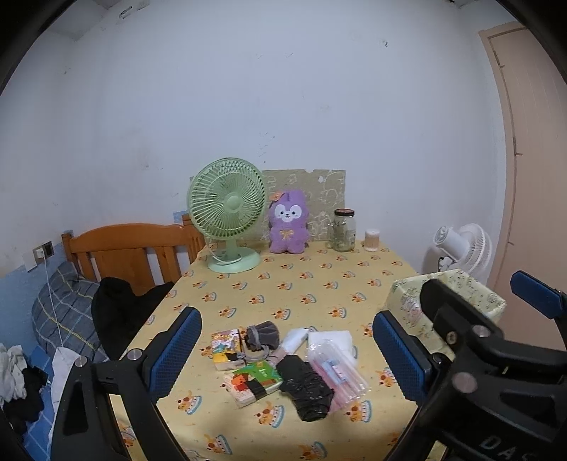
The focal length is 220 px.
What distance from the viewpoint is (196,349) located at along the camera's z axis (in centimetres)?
34.2

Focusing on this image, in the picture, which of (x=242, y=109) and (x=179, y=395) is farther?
(x=242, y=109)

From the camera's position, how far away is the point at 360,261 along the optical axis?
0.669m

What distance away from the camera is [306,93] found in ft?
2.181

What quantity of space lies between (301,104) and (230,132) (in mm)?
287

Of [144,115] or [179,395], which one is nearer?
[179,395]

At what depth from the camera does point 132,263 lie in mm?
842

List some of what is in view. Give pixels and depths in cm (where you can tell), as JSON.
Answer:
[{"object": "clear pink packet", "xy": [336, 372]}, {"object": "grey pouch", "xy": [262, 335], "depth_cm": 33.7}]

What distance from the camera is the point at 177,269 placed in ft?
2.833

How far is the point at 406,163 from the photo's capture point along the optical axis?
2.491ft

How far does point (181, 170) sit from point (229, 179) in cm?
37.9

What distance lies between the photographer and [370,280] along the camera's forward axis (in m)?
0.558

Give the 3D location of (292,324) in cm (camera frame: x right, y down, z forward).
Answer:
(1.2, 15.0, 41.2)

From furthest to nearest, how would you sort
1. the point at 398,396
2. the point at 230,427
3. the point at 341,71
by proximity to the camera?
the point at 341,71
the point at 398,396
the point at 230,427

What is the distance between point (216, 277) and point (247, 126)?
545 millimetres

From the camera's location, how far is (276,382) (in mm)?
259

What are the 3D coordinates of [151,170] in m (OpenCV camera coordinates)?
(-0.557, -0.323, 0.736)

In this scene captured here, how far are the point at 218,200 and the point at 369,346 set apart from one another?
1.528 ft
